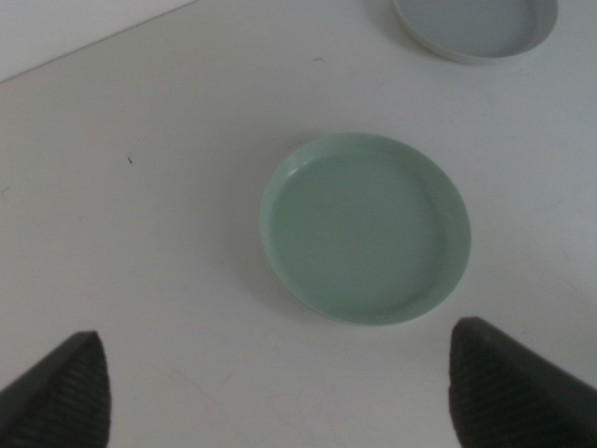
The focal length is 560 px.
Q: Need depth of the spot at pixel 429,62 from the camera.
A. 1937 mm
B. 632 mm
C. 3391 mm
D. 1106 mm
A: B.
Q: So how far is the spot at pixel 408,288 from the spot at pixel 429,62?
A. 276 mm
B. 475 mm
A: A.
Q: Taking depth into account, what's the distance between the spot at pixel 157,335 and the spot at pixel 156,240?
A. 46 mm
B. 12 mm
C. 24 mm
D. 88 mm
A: D.
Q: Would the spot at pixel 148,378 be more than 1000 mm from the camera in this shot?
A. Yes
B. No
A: B.
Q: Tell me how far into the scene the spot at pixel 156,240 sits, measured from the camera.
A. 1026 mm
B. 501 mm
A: B.
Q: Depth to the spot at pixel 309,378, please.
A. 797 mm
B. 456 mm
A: B.
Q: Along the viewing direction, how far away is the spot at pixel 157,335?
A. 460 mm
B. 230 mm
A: A.
